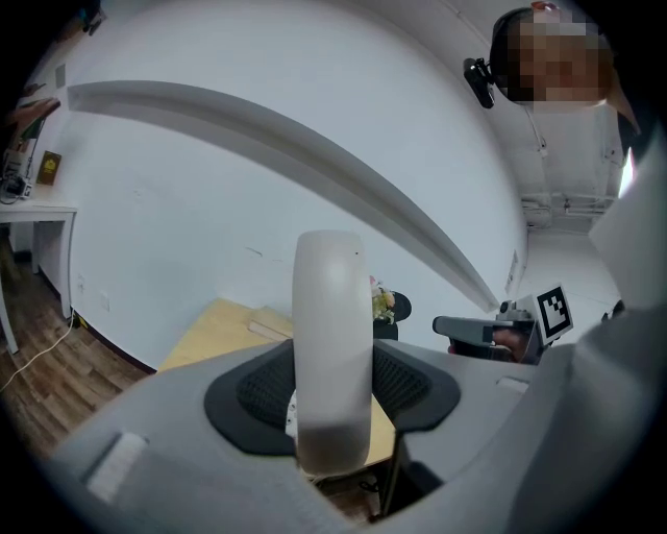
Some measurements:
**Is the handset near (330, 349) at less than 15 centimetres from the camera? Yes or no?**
Yes.

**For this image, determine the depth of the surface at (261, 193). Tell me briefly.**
Roughly 61.2 centimetres from the viewpoint.

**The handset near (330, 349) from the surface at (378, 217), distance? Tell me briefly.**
Somewhere around 82.4 centimetres.

